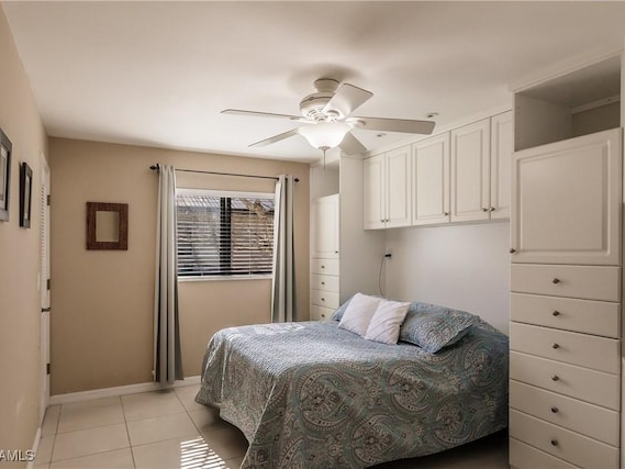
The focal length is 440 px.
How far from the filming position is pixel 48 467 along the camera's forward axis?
2823mm

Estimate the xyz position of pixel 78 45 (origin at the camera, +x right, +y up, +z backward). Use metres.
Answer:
(-1.18, 0.95, -2.20)

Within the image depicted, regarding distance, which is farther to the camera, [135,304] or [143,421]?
[135,304]

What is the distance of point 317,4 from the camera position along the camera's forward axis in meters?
1.84

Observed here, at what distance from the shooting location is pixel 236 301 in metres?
4.81

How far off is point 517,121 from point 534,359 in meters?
1.47

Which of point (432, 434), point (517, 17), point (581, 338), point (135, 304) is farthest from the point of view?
point (135, 304)

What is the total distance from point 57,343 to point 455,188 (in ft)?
12.4

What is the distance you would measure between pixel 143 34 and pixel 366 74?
1.23 meters

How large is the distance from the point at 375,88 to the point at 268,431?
86.4 inches

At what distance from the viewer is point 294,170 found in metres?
5.12

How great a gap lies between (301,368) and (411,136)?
232cm

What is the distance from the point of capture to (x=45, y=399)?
3761mm

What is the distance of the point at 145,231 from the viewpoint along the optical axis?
4395 millimetres

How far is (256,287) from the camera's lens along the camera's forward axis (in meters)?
4.93

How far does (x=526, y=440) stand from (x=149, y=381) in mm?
3413

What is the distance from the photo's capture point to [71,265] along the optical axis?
4.07 metres

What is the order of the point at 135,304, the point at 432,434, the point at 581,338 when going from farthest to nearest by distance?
the point at 135,304 > the point at 432,434 > the point at 581,338

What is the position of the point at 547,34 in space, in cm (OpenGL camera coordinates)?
(113, 96, -210)

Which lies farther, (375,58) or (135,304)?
(135,304)

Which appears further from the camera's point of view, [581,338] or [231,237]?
[231,237]

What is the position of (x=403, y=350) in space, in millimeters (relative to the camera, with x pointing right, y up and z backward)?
(642, -821, -3080)

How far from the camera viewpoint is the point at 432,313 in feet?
11.0
